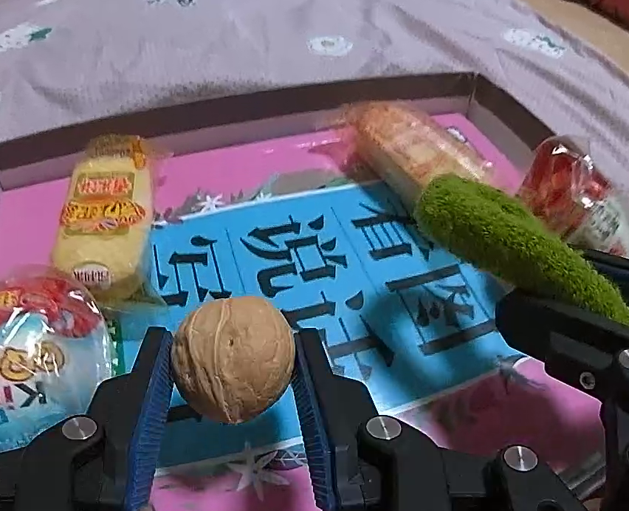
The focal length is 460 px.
Would you say the yellow cake pack seen at (100, 220) lies more than 0.4 m from where the camera is?
(A) No (B) Yes
Answer: A
Would you say pixel (25, 254) lies more than 0.26 m from where the camera is?
(A) Yes (B) No
Answer: B
Would you say the walnut seen at (233, 360) lies more than 0.22 m from where the camera is?
(A) Yes (B) No
Answer: B
Would you say the purple strawberry-print blanket seen at (170, 28) lies more than 0.2 m from where the camera is?
(A) No (B) Yes
Answer: B
Would you say the orange biscuit pack seen at (414, 153) lies more than 0.09 m from where the camera is?
(A) No (B) Yes
Answer: B
